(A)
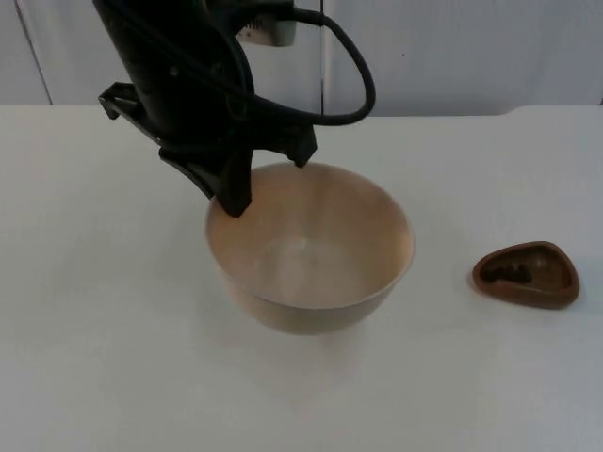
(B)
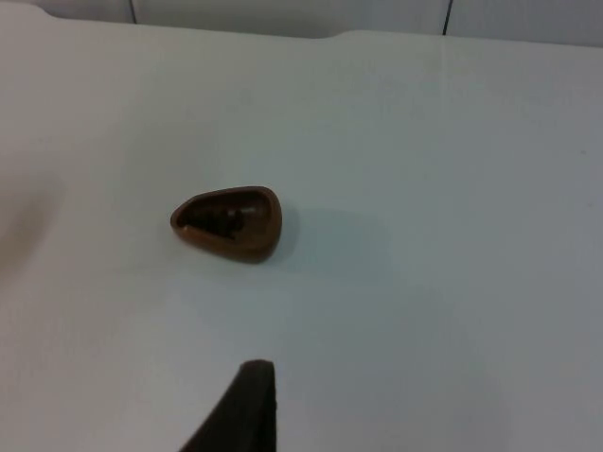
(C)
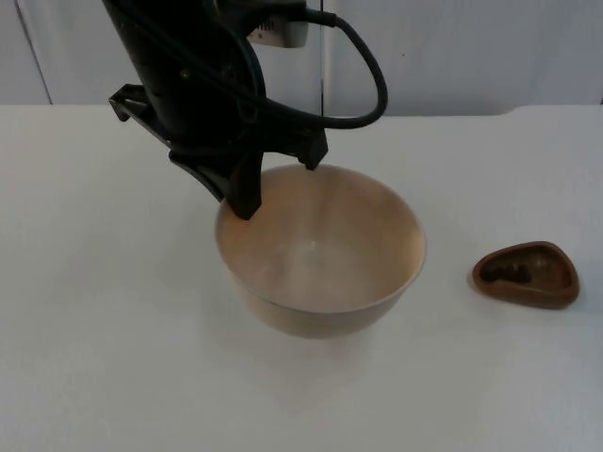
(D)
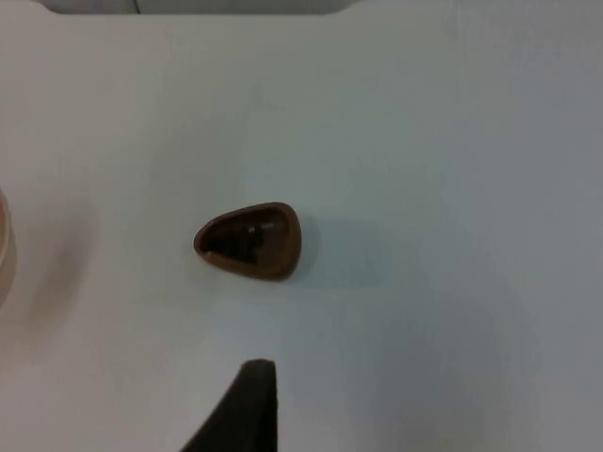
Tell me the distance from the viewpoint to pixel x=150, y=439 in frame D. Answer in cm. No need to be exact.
44 cm
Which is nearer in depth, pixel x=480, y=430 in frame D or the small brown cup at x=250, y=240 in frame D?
pixel x=480, y=430 in frame D
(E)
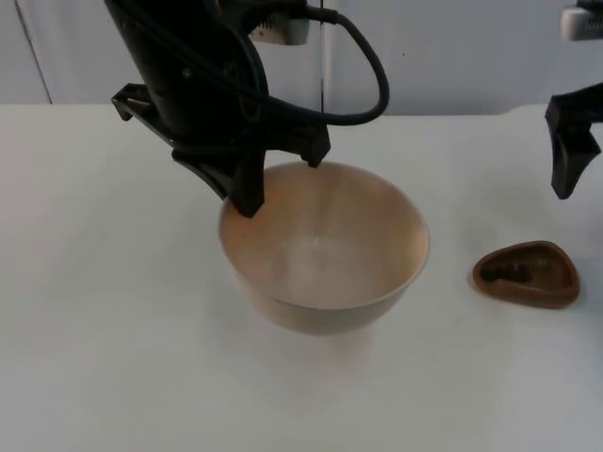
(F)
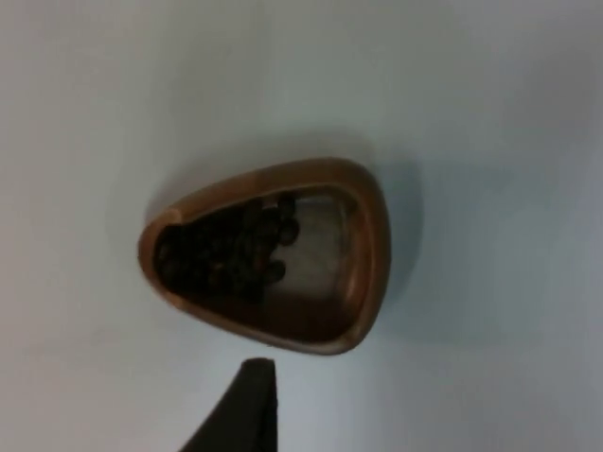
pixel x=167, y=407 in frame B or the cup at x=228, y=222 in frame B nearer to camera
pixel x=167, y=407 in frame B
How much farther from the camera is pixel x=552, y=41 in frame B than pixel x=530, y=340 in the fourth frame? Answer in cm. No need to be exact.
26 cm
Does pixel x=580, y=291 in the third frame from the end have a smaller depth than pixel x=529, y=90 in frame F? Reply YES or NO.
NO
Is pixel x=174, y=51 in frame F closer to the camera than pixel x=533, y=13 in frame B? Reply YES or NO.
YES
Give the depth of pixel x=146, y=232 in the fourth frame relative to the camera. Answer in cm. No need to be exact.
54 cm
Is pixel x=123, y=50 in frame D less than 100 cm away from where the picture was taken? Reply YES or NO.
YES
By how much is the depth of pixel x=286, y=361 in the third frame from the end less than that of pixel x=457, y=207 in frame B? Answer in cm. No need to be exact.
7 cm
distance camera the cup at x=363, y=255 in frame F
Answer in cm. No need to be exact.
22 cm
